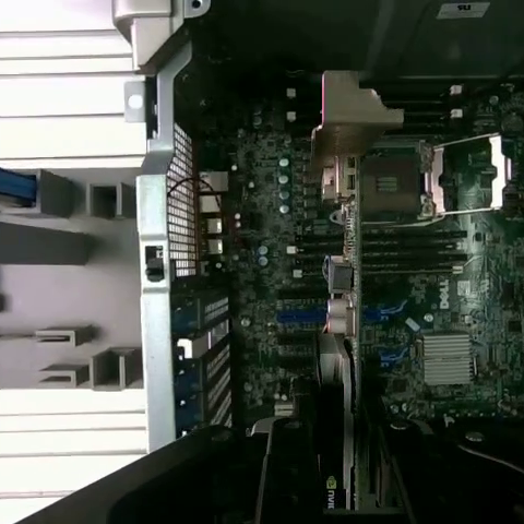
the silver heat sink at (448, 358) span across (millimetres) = 44
